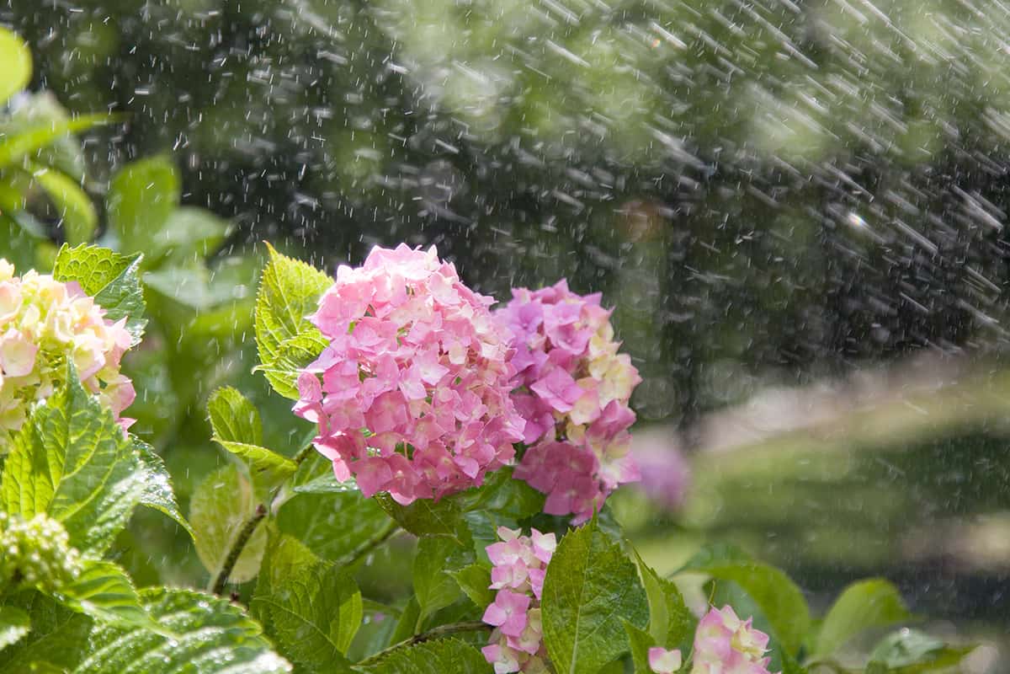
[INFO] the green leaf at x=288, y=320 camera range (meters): 1.00
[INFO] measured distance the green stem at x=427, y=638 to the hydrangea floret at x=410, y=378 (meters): 0.15
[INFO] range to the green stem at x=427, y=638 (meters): 0.95
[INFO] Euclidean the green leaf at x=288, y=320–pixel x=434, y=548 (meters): 0.16
